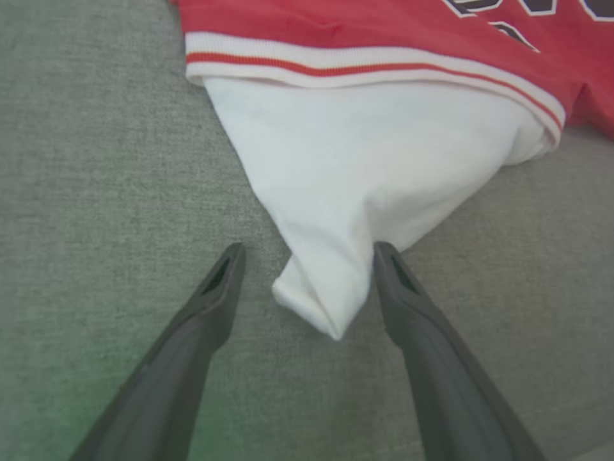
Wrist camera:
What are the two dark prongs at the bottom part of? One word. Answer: Gripper
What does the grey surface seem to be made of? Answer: It seems to be covered in woven fabric.
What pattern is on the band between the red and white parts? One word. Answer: Striped
From this vantage point, how far off is the white sleeve at [357, 179]? Roughly is fine. Answer: 12 centimeters.
